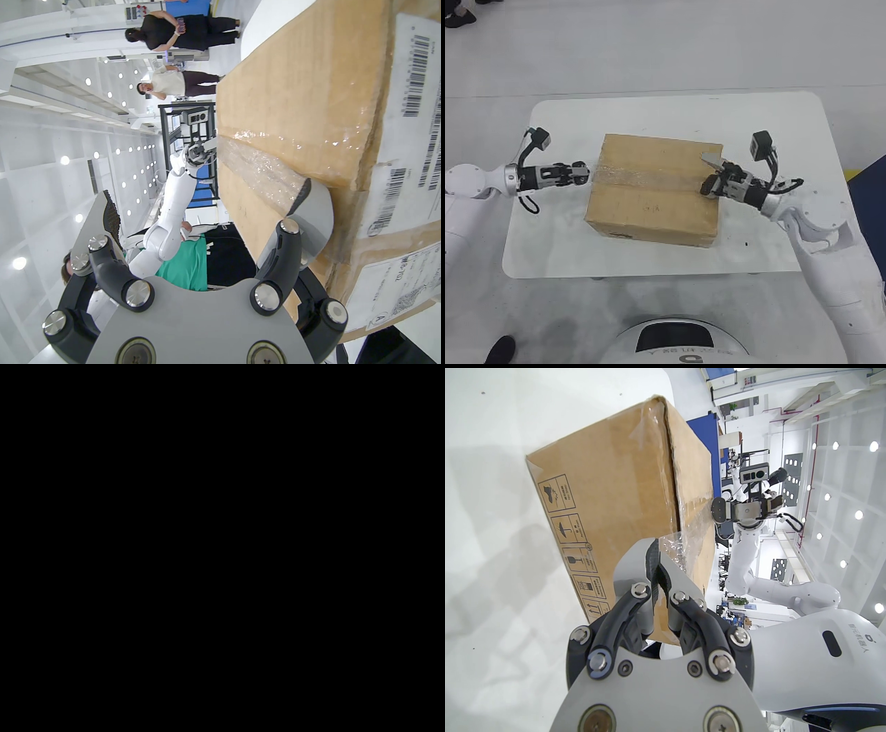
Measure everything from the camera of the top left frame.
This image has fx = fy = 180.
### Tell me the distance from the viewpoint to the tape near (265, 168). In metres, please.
0.166 metres

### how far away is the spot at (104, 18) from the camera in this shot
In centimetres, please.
273.5 centimetres

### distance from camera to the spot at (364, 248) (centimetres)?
9.9 centimetres

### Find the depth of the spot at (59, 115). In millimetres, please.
3581 millimetres

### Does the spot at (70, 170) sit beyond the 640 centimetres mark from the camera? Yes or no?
no

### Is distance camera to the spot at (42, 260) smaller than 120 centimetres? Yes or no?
no

